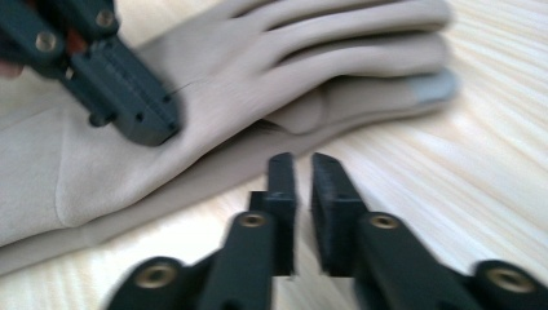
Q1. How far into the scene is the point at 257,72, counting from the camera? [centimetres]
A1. 11.3 centimetres

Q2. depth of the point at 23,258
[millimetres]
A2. 131 millimetres

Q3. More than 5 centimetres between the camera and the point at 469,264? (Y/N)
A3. Y

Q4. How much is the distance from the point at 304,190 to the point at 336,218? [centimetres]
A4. 4.7 centimetres

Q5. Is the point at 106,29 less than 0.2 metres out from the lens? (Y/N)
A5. Y

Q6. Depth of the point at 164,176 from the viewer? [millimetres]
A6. 123 millimetres

